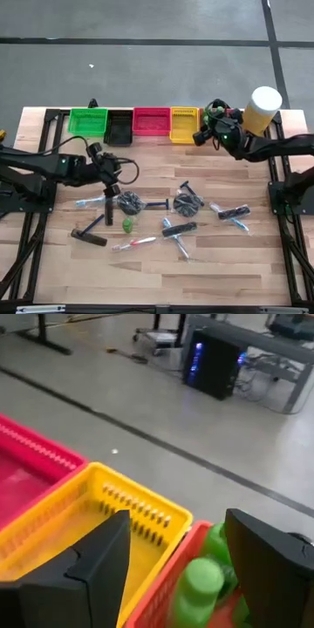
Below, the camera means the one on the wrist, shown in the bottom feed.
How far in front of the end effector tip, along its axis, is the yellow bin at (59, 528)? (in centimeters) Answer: 12.8 centimeters.
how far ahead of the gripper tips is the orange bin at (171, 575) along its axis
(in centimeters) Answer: 7.1 centimeters.
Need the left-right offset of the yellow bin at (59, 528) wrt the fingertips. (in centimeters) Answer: Left by 9.9 centimeters.
